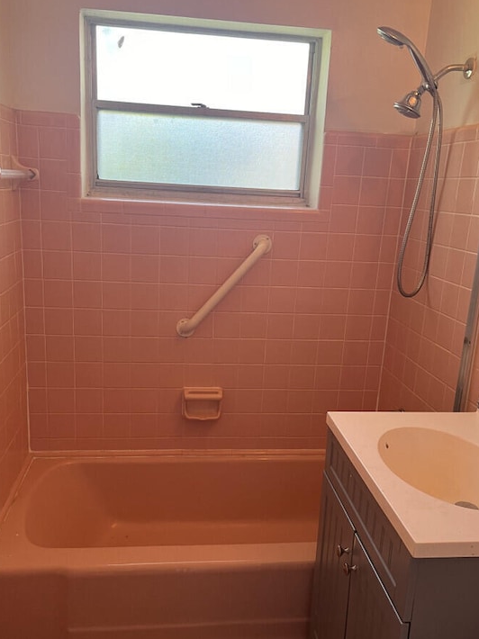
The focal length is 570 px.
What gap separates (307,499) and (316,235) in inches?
44.7

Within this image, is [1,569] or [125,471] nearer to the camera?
[1,569]

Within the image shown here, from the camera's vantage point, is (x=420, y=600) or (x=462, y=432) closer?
(x=420, y=600)

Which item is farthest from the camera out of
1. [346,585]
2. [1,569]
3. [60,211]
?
[60,211]

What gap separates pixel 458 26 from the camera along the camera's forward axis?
6.58 ft

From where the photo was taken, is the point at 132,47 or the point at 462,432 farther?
the point at 132,47

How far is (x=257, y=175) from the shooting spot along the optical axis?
2437 mm

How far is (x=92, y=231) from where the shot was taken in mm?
2248

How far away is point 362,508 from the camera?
1.37 metres

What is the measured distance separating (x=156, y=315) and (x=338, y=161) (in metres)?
0.96

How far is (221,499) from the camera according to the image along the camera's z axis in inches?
97.3

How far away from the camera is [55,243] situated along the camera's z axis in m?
2.24

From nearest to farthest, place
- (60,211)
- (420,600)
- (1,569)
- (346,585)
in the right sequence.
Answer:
1. (420,600)
2. (346,585)
3. (1,569)
4. (60,211)

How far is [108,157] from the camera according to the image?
2.33m

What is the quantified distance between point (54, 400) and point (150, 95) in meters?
1.30

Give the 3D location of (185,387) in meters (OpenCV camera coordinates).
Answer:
(-0.23, 0.29, 2.44)

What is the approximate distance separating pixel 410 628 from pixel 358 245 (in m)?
1.61

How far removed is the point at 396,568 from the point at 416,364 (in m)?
1.18

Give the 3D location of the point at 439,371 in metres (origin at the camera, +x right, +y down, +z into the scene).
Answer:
(0.70, 0.18, 2.02)

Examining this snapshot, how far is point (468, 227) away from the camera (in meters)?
1.88

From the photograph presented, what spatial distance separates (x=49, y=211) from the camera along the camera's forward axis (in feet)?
7.26

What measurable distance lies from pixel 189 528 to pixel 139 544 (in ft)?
0.75

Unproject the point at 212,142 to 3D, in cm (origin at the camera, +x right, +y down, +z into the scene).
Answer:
(-11, -72, 238)
